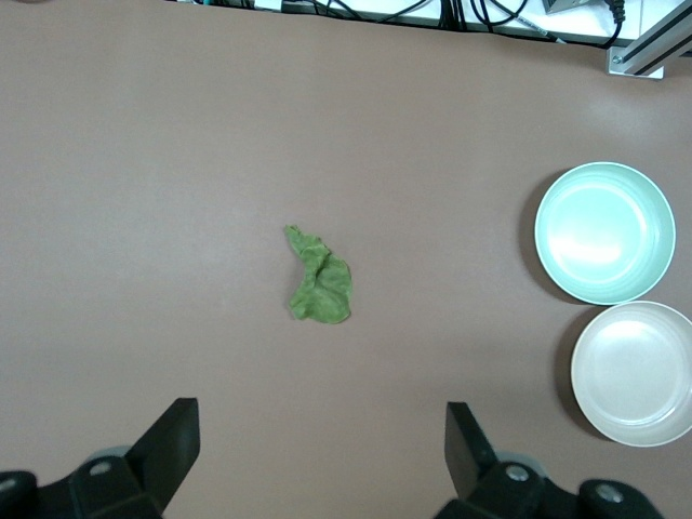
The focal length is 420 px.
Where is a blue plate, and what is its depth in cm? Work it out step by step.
Position in the image: (603, 218)
Edge pixels: (605, 162), (605, 304)
Size in pixels = 304 - 162 = 142 px
True size ≈ 19.9 cm
Depth = focal length · true size / size in pixels = 420 · 19.9 / 142 = 58.9 cm
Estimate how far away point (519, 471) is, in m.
0.104
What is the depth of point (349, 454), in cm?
57.6
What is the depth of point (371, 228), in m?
0.590
